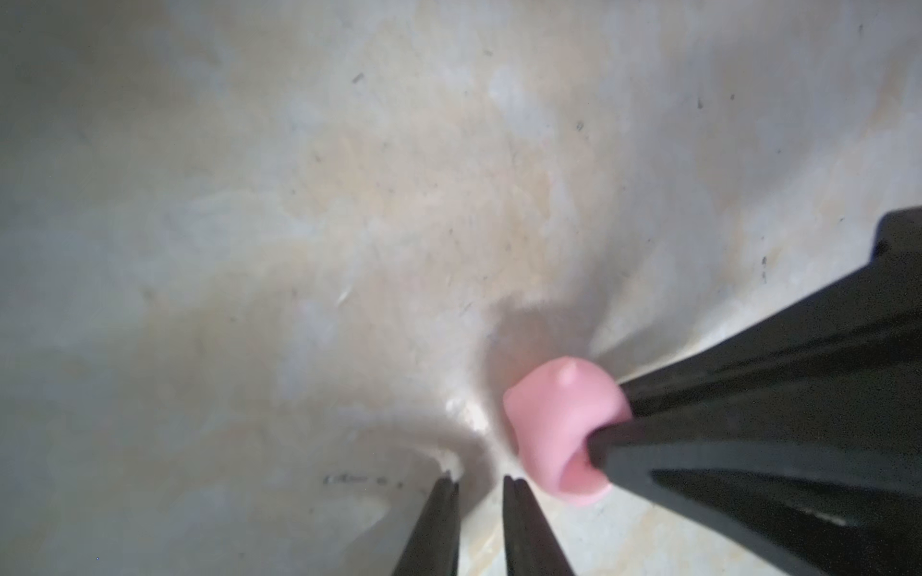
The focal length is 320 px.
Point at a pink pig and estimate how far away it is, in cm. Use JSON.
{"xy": [568, 399], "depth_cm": 8.1}
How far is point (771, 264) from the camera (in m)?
0.15
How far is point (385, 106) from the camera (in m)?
0.08
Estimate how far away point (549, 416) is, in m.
0.08
